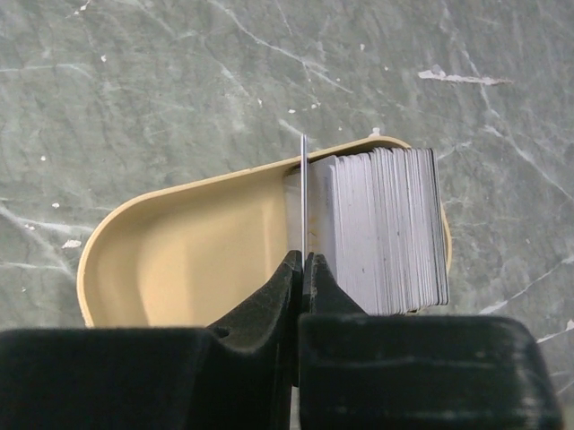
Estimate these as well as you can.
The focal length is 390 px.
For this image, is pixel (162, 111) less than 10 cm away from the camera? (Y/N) N
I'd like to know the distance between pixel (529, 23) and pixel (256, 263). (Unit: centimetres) My estimate is 33.0 cm.
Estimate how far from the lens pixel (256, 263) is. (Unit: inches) 8.9 in, roughly.
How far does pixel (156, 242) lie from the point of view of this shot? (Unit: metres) That's 0.207 m.
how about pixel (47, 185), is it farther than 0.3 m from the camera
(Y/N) N
